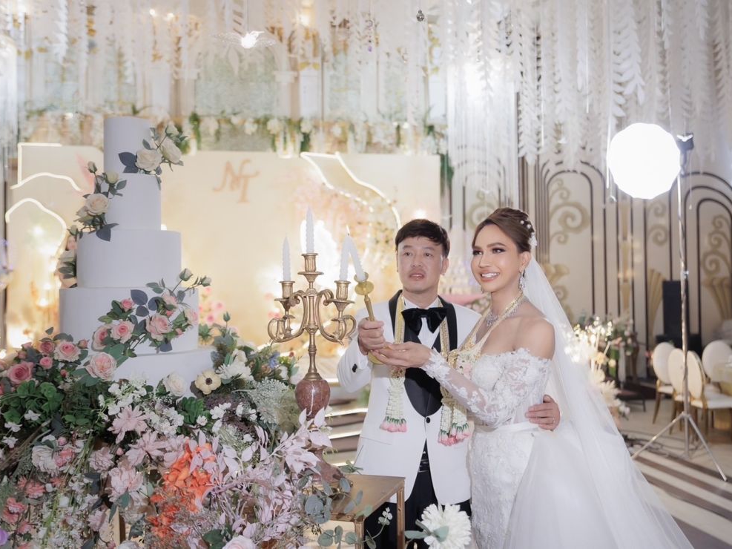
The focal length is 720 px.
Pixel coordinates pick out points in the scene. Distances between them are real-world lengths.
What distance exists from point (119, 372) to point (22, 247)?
6331 millimetres

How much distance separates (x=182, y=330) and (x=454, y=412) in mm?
1040

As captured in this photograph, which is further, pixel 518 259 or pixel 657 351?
pixel 657 351

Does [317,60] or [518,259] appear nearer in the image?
[518,259]

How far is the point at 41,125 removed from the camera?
26.7 ft

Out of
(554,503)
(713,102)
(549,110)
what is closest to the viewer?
(554,503)

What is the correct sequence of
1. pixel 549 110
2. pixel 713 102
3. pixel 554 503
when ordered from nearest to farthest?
1. pixel 554 503
2. pixel 549 110
3. pixel 713 102

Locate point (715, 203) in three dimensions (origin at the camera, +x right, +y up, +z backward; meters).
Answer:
(5.02, 1.02, -10.28)

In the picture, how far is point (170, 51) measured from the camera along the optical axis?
5.37 metres

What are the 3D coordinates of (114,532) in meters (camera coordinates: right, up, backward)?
(-0.87, -0.89, -2.50)

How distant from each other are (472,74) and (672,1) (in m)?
3.69

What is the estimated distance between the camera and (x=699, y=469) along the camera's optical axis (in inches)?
232

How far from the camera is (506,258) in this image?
2548mm

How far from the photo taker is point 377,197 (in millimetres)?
8639

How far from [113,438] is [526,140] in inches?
159

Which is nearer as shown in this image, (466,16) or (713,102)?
(466,16)

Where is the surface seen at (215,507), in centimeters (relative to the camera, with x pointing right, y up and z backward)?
(-33, -50, -157)

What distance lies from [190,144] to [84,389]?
258 inches

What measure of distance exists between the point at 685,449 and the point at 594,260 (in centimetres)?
395

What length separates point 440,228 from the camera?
295 centimetres

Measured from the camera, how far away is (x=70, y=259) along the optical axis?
2777mm

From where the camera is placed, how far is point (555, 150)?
893 cm

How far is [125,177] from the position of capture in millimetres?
2631
